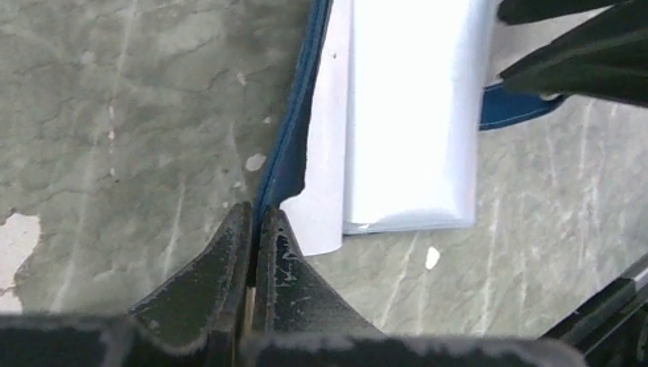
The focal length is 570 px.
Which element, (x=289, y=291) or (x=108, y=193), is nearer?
(x=289, y=291)

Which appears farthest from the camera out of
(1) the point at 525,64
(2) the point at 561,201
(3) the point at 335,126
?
(2) the point at 561,201

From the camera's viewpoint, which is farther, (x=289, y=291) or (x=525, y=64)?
(x=525, y=64)

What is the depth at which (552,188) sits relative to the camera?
13.21 inches

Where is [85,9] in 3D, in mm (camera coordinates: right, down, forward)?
(-67, -49, 154)

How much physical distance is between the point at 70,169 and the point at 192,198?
0.039 metres

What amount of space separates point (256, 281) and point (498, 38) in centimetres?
23.8

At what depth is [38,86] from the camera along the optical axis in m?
0.147

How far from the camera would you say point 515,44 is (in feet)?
1.000

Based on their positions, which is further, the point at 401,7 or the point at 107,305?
the point at 401,7

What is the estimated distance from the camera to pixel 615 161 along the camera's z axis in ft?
1.293

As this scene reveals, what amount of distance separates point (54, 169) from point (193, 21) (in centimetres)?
6.3

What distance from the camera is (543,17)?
0.264m

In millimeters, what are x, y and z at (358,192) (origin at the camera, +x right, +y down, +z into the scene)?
(12, 3, 206)

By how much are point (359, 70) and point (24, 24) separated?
0.108m

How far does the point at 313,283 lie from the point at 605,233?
345mm

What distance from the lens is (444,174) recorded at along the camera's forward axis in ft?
0.717

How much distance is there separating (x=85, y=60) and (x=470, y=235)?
197mm

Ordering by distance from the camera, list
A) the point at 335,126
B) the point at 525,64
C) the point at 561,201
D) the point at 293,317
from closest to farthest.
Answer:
the point at 293,317 < the point at 335,126 < the point at 525,64 < the point at 561,201

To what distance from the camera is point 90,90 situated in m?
0.156

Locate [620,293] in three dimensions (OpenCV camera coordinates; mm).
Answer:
(199, 74, 400)

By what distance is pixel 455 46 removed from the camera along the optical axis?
211 millimetres

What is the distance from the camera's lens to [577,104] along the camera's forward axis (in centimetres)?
35.5
